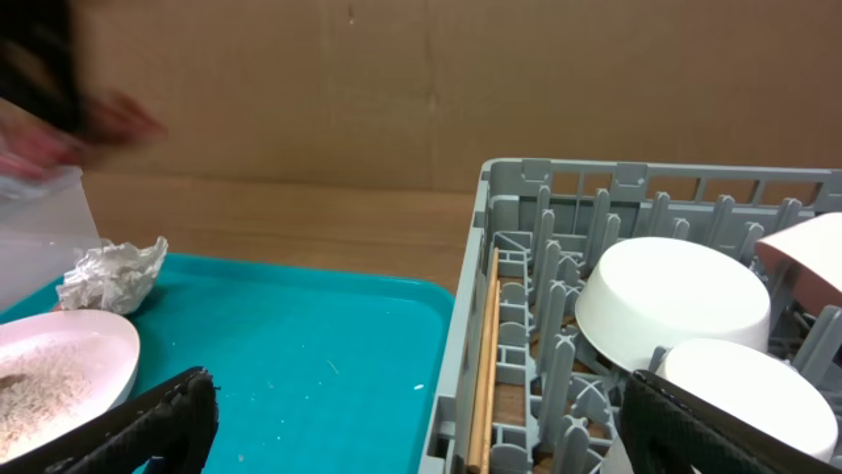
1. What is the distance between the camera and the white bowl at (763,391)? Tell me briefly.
Somewhere near 0.163 m.
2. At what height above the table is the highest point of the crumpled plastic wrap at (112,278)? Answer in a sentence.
It reaches 0.058 m.
